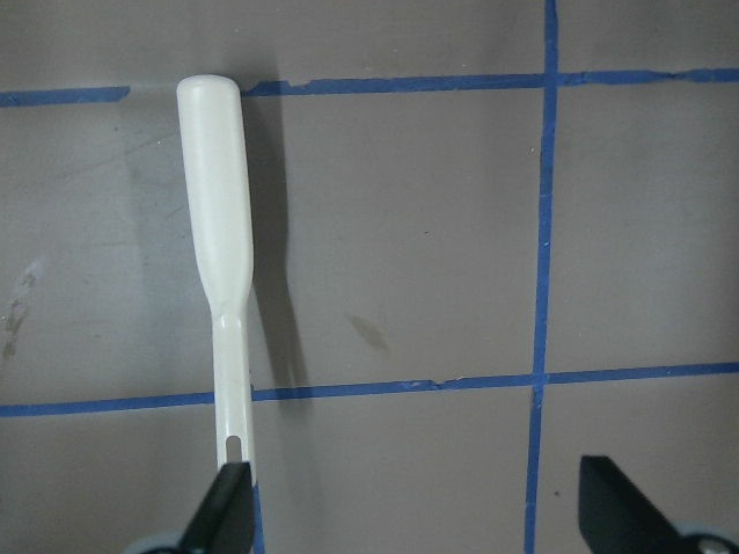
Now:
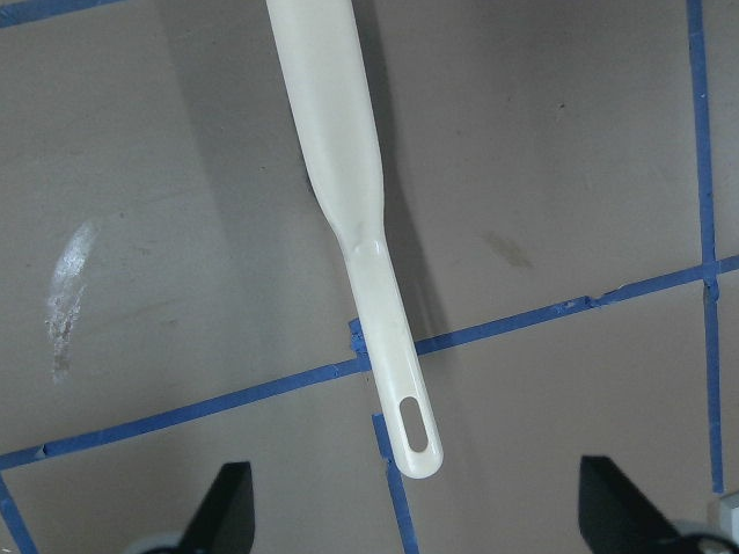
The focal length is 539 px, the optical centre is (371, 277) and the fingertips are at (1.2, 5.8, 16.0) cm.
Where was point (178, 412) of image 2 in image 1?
[91, 403]
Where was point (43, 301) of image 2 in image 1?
[3, 302]
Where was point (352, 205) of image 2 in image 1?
[222, 287]
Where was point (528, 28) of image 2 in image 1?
[405, 171]
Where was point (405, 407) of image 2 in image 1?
[230, 442]
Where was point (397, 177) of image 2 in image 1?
[284, 263]
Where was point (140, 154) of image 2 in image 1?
[92, 211]
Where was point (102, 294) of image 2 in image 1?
[48, 306]
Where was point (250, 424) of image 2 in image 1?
[143, 425]
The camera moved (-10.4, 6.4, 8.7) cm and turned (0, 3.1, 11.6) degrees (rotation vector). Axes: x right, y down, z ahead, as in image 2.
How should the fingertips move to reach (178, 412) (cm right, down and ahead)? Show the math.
Match in image 1: (91, 403)
Lens distortion: small
With the camera's turn undone = (91, 403) rotated by (0, -3.1, -11.6) degrees = (85, 465)
Shift in x = 85 - 178 = -93 px
Pixels from centre = 85 - 371 = -286 px
Depth = (focal length × move right - pixels from centre × move ahead) / shift = (539 × (-10.4) - (-286) × 8.7) / (-93) = (-5605.6 - (-2488.2)) / (-93) = -3117.4 / (-93) = 33.5 cm
Right of the camera = (x - centre x) × depth / focal length = (178 - 371) × 33.5 / 539 = -12.0 cm
Down from the camera = (y - centre y) × depth / focal length = (412 - 277) × 33.5 / 539 = 8.4 cm
From the fingertips = (right, down, depth) - fingertips = (-12.0, 8.4, 33.5) - (1.2, 5.8, 16.0) = (-13.2, 2.6, 17.5) cm
Is that point where the fingertips would close? no
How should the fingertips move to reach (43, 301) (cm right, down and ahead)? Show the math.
Match in image 1: (3, 302)
Lens distortion: small
With the camera's turn undone = (3, 302) rotated by (0, -3.1, -11.6) degrees = (-28, 382)
Shift in y = 382 - 301 = 81 px
Pixels from centre = 382 - 277 = 105 px
Depth = (focal length × move down - pixels from centre × move ahead) / shift = (539 × 6.4 - 105 × 8.7) / 81 = (3449.6 - 913.5) / 81 = 2536.1 / 81 = 31.3 cm
Right of the camera = (x - centre x) × depth / focal length = (43 - 371) × 31.3 / 539 = -19.0 cm
Down from the camera = (y - centre y) × depth / focal length = (301 - 277) × 31.3 / 539 = 1.4 cm
From the fingertips = (right, down, depth) - fingertips = (-19.0, 1.4, 31.3) - (1.2, 5.8, 16.0) = (-20.2, -4.4, 15.3) cm
Is that point where the fingertips would close? no
